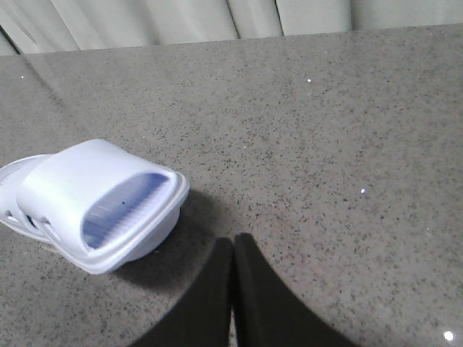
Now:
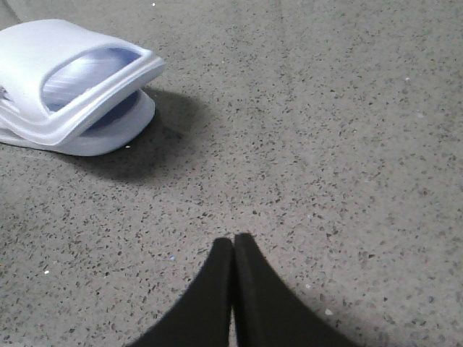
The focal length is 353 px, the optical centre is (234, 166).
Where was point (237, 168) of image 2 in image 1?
hidden
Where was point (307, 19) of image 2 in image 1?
[317, 113]
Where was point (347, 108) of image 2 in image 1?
[360, 222]
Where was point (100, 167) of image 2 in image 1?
[132, 274]
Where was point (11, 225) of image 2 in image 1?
[53, 334]
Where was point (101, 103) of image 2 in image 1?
[138, 241]
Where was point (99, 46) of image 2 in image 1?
[133, 175]
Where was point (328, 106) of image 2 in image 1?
[342, 218]
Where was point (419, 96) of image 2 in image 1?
[428, 213]
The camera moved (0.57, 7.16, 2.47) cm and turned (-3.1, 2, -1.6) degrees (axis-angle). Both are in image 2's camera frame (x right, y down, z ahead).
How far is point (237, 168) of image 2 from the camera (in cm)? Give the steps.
Same point in image 1: hidden, so can't triangulate
Depth by eye ≈ 24.2 cm
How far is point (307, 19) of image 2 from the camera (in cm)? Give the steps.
Same point in image 1: (317, 113)
Lens distortion: small
Corrected for the turn = (317, 113) rotated by (3.1, -2, 1.6) degrees = (307, 96)
Parallax in y = 96 - 19 = 77 px
Pixels from centre = 96 - 166 = -70 px
Depth = (focal length · move down - pixels from centre · move ahead) / parallax = (353 · 7.16 - (-70) · 2.47) / 77 = (2527.48 - (-172.9)) / 77 = 2700.38 / 77 = 35.1 cm
